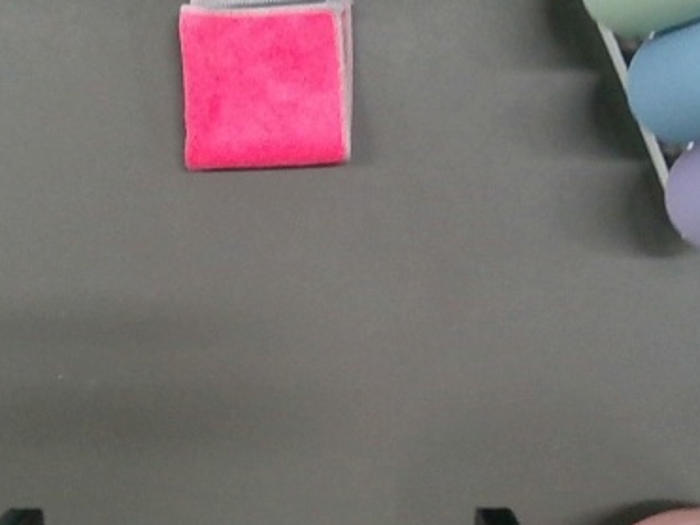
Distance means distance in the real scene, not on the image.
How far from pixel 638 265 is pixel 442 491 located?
0.24 meters

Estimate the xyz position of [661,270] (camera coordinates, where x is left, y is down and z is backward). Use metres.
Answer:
(-0.241, 0.007, -0.585)

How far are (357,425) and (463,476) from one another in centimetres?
9.9

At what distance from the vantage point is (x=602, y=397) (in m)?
0.60

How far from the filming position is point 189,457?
59.5cm

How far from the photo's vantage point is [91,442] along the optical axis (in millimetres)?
588

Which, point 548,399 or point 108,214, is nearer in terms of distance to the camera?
point 108,214

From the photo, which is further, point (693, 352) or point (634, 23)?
point (693, 352)

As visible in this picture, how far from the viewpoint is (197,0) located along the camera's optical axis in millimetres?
523

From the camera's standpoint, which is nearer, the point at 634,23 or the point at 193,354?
the point at 634,23

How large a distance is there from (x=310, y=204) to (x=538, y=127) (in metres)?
0.18

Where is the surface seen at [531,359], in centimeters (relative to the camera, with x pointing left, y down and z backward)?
(-14.3, 7.8, -59.4)

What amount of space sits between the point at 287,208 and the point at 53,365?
22.9 centimetres

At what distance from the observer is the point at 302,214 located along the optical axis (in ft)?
1.84

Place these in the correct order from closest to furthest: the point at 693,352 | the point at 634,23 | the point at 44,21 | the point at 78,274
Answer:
the point at 634,23 → the point at 44,21 → the point at 78,274 → the point at 693,352

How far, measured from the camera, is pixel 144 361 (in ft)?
1.89

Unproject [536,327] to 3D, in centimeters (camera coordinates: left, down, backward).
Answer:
(-14.7, 5.2, -58.9)

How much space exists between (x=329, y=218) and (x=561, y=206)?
0.581 ft

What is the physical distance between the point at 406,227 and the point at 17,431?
36.0 centimetres

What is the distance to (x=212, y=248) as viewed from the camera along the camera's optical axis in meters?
0.56

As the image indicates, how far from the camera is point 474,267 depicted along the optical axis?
576 millimetres

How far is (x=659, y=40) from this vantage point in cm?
47.4

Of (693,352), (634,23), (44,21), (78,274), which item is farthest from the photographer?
(693,352)
